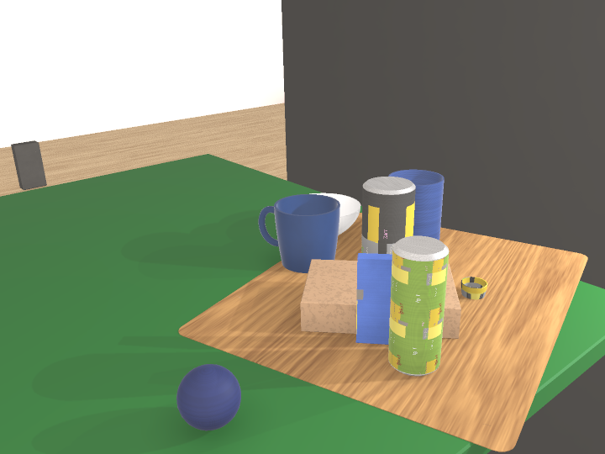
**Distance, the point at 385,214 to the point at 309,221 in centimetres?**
10.9

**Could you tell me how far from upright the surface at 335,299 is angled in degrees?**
88

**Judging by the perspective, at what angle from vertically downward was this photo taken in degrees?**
68

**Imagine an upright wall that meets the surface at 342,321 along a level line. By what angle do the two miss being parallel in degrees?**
0

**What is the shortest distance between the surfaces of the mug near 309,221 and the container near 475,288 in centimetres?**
17.7

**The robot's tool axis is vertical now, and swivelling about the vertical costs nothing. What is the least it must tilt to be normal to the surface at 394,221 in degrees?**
90

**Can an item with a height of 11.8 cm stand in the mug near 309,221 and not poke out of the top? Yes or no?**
no

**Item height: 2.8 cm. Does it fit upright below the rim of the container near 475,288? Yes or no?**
no

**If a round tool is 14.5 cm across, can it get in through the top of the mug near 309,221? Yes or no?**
no

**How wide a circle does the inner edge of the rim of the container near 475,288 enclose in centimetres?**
3.0

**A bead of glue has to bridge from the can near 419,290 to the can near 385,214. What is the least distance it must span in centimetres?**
21.0

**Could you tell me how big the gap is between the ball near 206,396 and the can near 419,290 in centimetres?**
16.1

